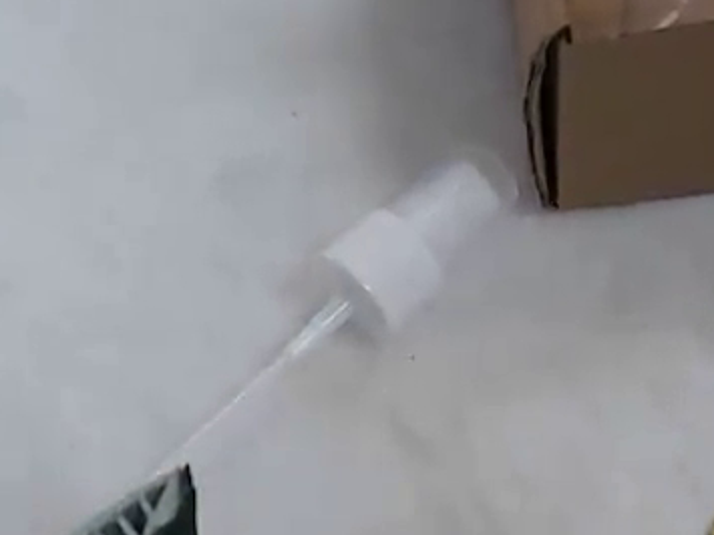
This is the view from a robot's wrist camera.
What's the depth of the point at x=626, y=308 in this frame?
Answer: Looks like 19.2 cm.
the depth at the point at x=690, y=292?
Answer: Roughly 19.2 cm.
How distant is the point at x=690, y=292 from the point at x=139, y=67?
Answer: It's about 15.2 cm.
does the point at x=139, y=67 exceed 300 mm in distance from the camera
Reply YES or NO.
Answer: NO
